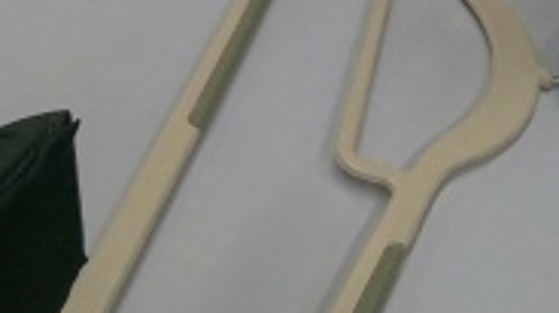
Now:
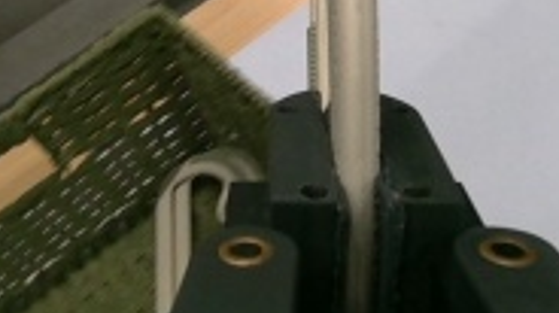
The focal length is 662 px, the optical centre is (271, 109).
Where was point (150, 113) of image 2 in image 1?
out of view
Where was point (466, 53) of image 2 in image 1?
out of view
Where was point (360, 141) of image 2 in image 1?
moved
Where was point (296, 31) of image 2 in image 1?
out of view
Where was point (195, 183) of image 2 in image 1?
out of view
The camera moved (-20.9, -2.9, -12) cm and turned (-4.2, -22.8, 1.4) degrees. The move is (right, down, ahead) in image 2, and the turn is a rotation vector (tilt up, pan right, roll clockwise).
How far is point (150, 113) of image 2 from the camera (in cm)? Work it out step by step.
Match in image 1: out of view, so can't triangulate
Depth by eye ≈ 37.9 cm
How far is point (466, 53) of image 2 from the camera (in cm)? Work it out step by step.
Match in image 1: out of view, so can't triangulate
Depth by eye ≈ 44.0 cm
